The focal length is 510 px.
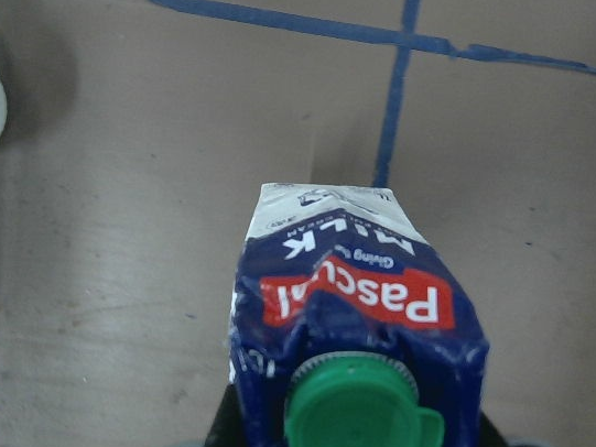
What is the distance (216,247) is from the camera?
35.2 cm

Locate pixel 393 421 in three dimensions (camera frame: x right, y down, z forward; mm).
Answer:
(23, 47, 121)

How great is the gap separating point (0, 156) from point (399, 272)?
305mm

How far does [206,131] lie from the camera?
0.34m

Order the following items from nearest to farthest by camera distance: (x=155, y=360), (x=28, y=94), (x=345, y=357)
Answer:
1. (x=345, y=357)
2. (x=28, y=94)
3. (x=155, y=360)

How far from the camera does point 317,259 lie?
157 millimetres

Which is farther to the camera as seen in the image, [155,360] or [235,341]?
[155,360]

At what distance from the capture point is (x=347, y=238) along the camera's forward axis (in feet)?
0.55

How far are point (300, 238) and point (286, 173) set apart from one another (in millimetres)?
173

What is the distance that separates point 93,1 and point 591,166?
344mm

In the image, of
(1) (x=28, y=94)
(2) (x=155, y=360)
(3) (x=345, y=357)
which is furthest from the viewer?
(2) (x=155, y=360)

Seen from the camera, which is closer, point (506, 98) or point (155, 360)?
point (506, 98)

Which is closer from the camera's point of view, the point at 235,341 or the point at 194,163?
the point at 235,341

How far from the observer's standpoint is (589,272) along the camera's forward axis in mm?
355

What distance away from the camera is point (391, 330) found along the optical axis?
130mm

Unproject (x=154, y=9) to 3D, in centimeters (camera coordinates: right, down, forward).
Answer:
(-9.1, -13.6, 32.7)

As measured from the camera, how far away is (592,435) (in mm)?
375

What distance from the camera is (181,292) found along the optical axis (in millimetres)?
357

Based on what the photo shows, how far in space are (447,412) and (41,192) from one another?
0.31 m

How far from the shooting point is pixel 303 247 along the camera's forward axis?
0.553ft

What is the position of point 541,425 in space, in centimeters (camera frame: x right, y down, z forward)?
(17.9, 14.9, 37.4)

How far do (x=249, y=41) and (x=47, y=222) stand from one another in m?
0.18

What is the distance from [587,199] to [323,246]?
26.3 centimetres
